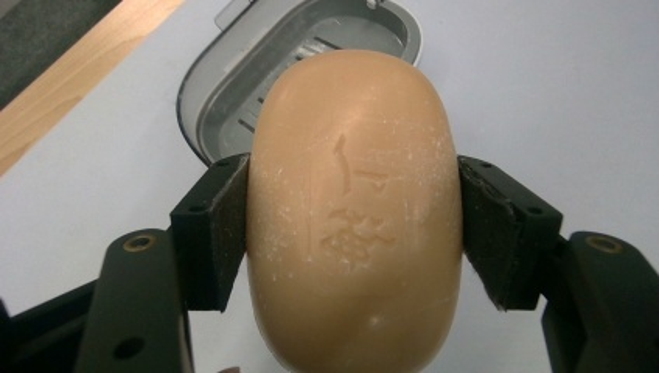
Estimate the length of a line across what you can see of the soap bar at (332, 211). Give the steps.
Physical span ≈ 5.6 cm
Edges: (247, 211), (460, 211)
Span in the image = 460 - 247 = 213 px
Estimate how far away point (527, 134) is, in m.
0.202
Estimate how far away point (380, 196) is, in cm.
7.8
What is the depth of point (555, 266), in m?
0.070
